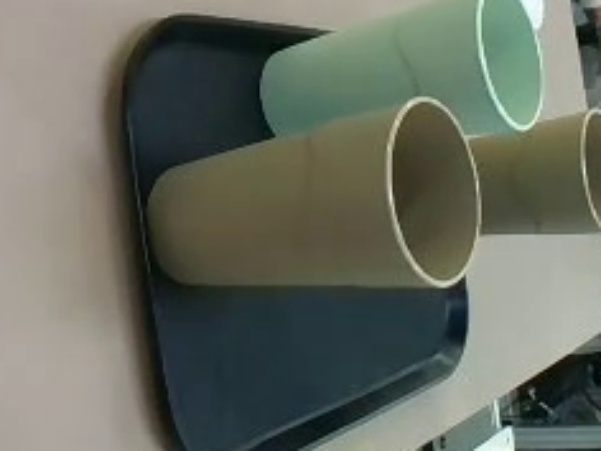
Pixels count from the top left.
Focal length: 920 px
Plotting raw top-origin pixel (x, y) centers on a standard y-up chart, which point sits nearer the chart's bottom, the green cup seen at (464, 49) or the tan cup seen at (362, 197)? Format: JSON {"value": "the green cup"}
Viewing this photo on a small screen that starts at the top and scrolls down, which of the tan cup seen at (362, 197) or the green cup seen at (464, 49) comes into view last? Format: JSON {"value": "the tan cup"}
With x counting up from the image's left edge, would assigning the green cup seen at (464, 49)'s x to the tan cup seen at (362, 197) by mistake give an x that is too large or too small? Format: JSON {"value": "too large"}
